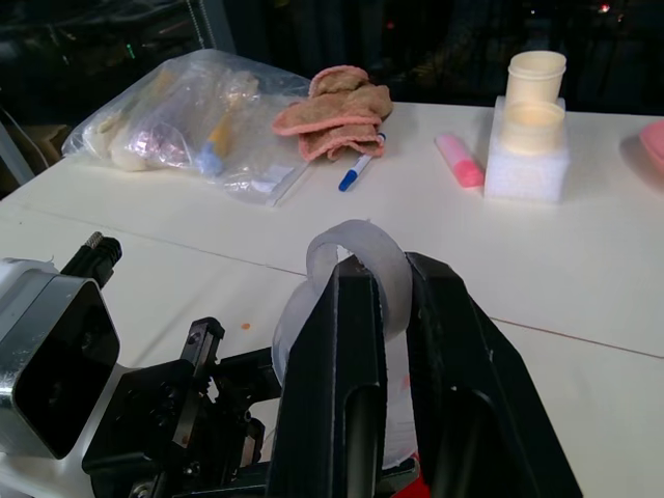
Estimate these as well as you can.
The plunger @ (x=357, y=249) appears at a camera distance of 8.6 centimeters.
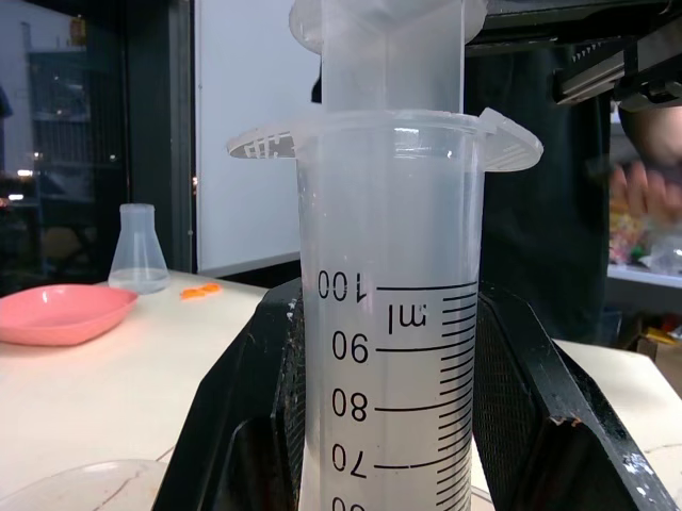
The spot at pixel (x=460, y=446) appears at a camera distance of 7.9 centimeters.
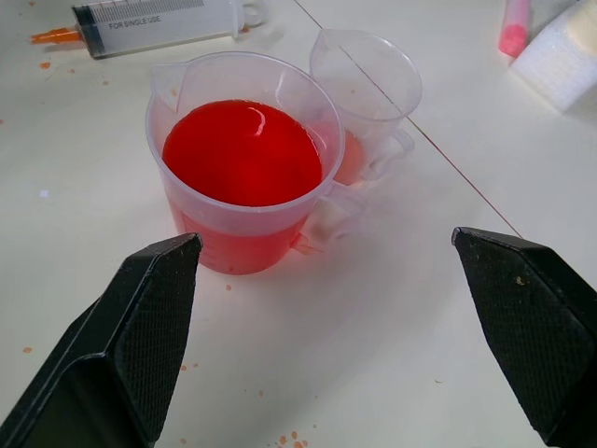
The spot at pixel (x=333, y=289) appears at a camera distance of 24.7 centimeters.
